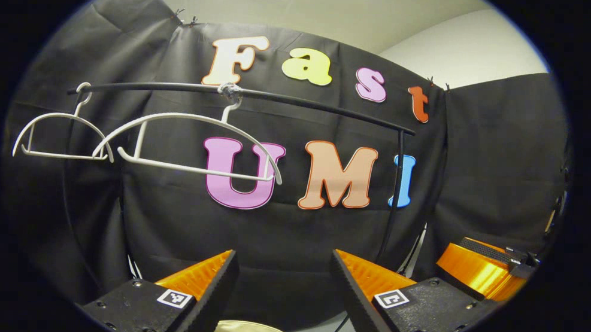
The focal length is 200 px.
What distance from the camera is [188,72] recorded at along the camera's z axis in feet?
2.211

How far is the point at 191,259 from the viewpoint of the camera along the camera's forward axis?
0.600 meters

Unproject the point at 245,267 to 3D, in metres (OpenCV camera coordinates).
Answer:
(-0.201, 0.477, 0.665)

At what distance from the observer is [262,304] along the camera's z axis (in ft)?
2.170

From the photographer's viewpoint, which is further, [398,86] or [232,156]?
[398,86]

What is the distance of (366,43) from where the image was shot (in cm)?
185.7

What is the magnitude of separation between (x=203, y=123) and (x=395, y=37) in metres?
2.460

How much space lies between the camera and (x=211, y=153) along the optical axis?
682 mm

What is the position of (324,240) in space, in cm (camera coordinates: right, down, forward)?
(12.7, 35.7, 75.0)

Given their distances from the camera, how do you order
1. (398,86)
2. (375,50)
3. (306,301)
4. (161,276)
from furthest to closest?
(375,50) > (398,86) > (306,301) > (161,276)

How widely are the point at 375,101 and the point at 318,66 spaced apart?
35.0 cm

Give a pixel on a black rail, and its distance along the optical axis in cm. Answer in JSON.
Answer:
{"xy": [291, 99], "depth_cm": 37.1}

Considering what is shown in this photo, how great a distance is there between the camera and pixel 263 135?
0.721 meters

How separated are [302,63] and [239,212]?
0.802 metres

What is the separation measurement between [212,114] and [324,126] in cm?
46.2

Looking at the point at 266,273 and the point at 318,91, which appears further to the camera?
the point at 318,91

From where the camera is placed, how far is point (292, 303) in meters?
0.696

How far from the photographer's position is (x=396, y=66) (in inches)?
37.33
